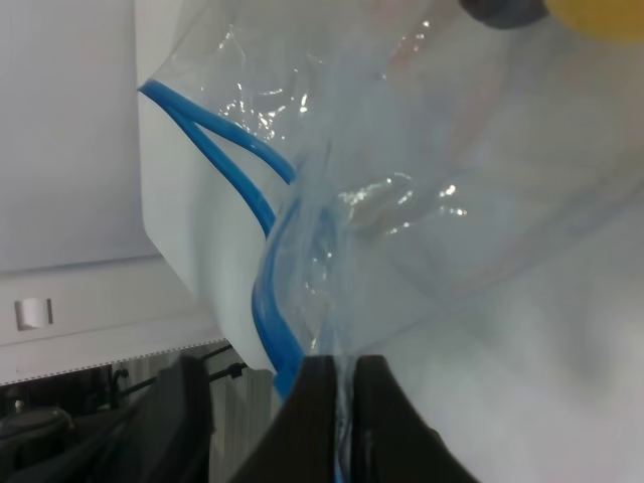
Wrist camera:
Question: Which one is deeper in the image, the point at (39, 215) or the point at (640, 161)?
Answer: The point at (39, 215)

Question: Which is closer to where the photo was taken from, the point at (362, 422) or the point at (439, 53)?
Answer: The point at (362, 422)

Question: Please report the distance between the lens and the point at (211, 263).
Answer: About 65.9 cm

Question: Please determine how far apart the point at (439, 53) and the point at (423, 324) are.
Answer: About 14.2 cm

